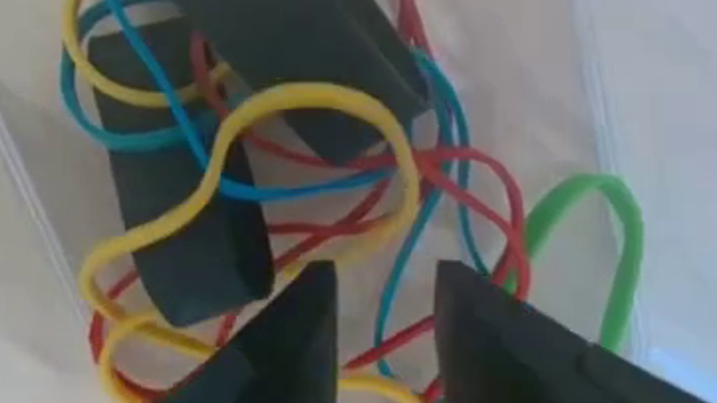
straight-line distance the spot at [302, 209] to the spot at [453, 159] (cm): 3
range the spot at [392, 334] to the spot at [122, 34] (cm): 8
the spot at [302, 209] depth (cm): 13
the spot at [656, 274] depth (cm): 15
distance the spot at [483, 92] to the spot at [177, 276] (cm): 7
